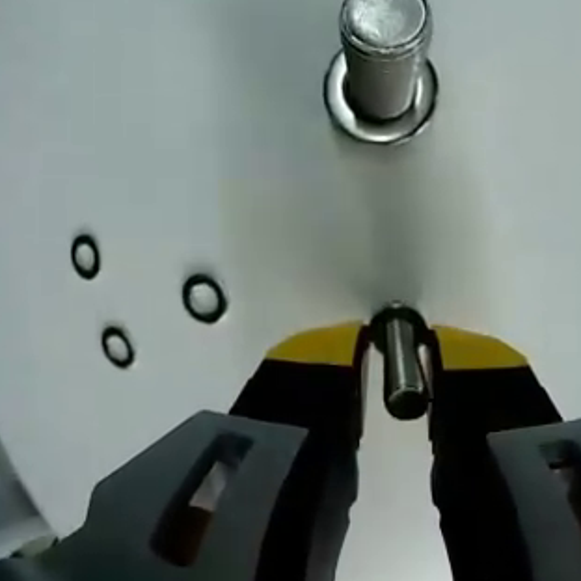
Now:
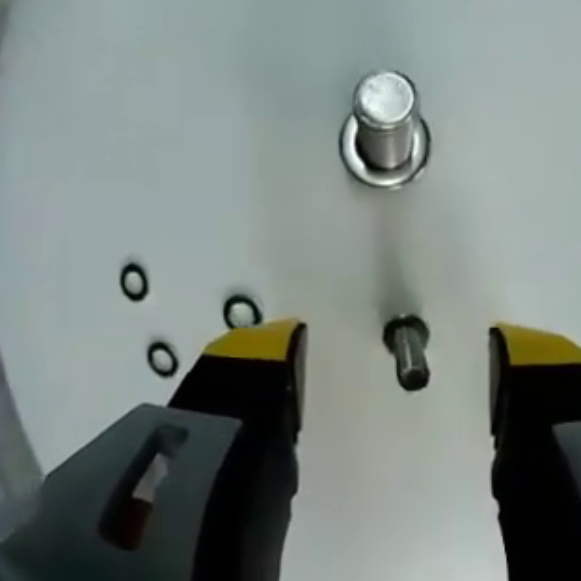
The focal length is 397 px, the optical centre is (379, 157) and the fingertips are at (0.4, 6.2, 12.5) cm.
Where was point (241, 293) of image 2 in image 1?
[202, 272]
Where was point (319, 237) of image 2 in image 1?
[296, 204]
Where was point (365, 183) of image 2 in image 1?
[356, 138]
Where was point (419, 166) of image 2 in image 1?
[423, 119]
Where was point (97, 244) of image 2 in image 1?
[56, 216]
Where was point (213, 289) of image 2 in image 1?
[171, 266]
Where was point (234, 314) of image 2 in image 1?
[194, 297]
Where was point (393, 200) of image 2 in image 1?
[390, 158]
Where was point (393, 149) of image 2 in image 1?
[393, 91]
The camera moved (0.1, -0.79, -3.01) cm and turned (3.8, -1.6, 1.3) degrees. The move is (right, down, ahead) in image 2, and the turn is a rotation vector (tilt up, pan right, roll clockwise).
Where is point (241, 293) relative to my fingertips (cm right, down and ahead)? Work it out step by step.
Match in image 1: (202, 272)
Lens distortion: too large to triangulate
Depth ~ 16.1 cm
Right of the camera ~ -6.1 cm
Down from the camera ~ 6.0 cm
Offset = (right, down, depth) - fingertips = (-6.1, 6.0, 16.1) - (0.4, 6.2, 12.5) = (-6.5, -0.2, 3.6) cm
Between the fingers? no
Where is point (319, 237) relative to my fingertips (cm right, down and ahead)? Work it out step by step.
Match in image 1: (296, 204)
Lens distortion: small
With the camera's turn undone = (296, 204) rotated by (-3.8, 1.6, -1.3) degrees = (308, 232)
Shift in x = 308 - 319 = -11 px
Pixels from centre = 308 - 379 = -71 px
Depth = (focal length * move right - pixels from centre * move ahead) / shift = (397 * 0.1 - (-71) * (-3.01)) / (-11) = (39.7 - 213.71) / (-11) = -174.01 / (-11) = 15.8 cm
Right of the camera = (x - centre x) * depth / focal length = (319 - 379) * 15.8 / 397 = -2.4 cm
Down from the camera = (y - centre y) * depth / focal length = (237 - 157) * 15.8 / 397 = 3.2 cm
Offset = (right, down, depth) - fingertips = (-2.4, 3.2, 15.8) - (0.4, 6.2, 12.5) = (-2.8, -3.0, 3.3) cm
Between the fingers? no
